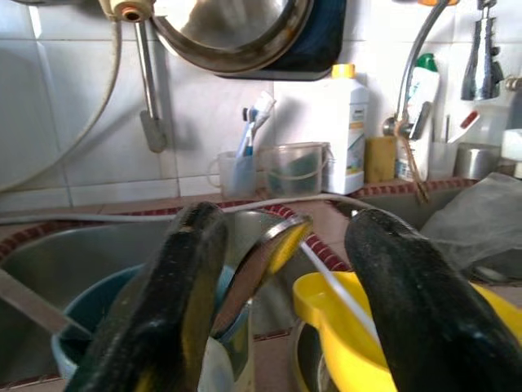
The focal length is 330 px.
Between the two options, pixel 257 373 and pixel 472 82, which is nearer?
pixel 257 373

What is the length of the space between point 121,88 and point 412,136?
53.8 centimetres

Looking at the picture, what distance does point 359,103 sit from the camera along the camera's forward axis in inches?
22.52

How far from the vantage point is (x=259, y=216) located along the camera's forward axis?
56.4cm

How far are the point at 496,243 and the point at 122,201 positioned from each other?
0.666m

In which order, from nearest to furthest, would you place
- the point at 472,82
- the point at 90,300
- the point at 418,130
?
1. the point at 90,300
2. the point at 472,82
3. the point at 418,130

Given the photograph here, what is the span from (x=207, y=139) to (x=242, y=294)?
50.5cm

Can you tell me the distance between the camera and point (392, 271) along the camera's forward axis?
0.243ft

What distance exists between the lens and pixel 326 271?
0.233m

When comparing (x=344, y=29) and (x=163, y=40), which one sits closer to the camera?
(x=163, y=40)

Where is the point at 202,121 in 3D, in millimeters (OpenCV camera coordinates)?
(-111, -134, 603)

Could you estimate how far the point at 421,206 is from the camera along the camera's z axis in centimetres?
66.7

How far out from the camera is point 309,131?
25.75 inches

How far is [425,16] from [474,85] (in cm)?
24.4

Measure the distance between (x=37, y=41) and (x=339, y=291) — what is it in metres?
0.585

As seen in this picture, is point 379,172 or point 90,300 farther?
point 379,172

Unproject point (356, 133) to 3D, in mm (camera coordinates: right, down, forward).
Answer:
(166, -109, 583)

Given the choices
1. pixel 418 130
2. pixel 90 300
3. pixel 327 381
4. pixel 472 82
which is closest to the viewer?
pixel 90 300

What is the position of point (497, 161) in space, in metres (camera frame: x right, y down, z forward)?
(0.507, -0.070, 0.698)

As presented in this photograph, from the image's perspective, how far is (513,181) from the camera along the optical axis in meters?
0.582

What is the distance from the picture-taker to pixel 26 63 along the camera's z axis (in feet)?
1.691

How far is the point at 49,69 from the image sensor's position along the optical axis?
52.4cm

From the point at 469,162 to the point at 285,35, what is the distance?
480mm
